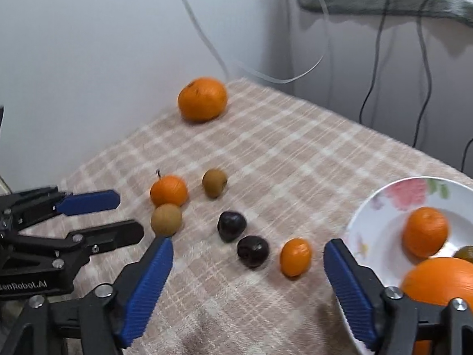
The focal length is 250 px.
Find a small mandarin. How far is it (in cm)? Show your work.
Position in the image: (295, 256)
Opposite edges: (279, 256), (311, 260)
Size in the image = sqrt((311 - 279)^2 + (260 - 256)^2) = 32 px
Real size ≈ 2.3 cm
Distance = focal length * real size / size in the image = 250 * 2.3 / 32 = 18.0 cm
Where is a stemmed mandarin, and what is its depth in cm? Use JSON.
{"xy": [168, 191], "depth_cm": 22.4}
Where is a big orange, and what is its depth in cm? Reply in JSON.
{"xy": [202, 98], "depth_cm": 32.8}
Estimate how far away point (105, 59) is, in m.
0.290
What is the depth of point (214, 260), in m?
0.194
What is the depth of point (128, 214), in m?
0.241
